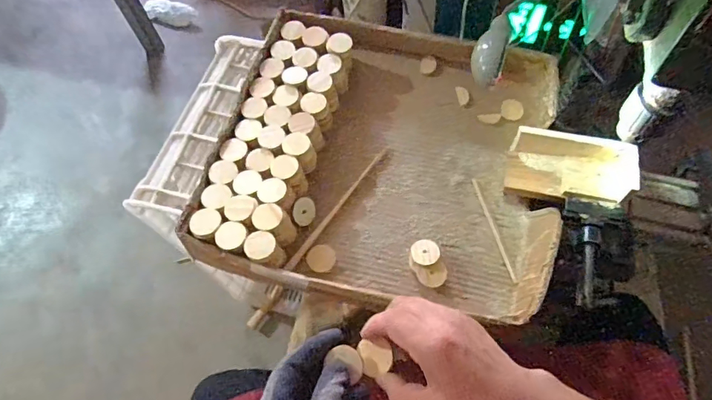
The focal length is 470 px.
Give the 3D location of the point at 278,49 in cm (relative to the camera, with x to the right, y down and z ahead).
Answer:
(-11.0, -21.8, 68.4)

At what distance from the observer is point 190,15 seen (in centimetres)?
166.8

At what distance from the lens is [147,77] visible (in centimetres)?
157.4

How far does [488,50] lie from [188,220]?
387mm

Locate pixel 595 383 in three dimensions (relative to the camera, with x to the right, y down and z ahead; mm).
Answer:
(312, 238, 591)

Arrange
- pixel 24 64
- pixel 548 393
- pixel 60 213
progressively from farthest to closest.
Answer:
1. pixel 24 64
2. pixel 60 213
3. pixel 548 393

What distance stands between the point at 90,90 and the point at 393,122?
1.290 m

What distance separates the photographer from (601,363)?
1.921ft

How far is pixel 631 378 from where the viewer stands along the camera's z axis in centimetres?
56.4

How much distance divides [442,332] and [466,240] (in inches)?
9.75

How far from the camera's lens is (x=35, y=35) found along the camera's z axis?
1.685 m

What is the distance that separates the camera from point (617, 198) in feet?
1.821

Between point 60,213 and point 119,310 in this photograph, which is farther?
point 60,213

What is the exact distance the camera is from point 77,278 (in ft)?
4.064

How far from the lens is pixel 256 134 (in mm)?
622

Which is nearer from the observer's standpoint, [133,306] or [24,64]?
[133,306]

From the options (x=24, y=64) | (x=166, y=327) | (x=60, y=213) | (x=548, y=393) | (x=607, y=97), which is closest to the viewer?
(x=548, y=393)

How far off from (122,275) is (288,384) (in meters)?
0.900

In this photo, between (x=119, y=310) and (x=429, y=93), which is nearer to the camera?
(x=429, y=93)

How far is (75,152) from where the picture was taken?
4.944 ft

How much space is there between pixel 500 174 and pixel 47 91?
154.8 centimetres

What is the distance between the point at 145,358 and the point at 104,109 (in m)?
0.860

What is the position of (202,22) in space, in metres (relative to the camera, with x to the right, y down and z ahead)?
(-0.536, -0.623, 1.678)
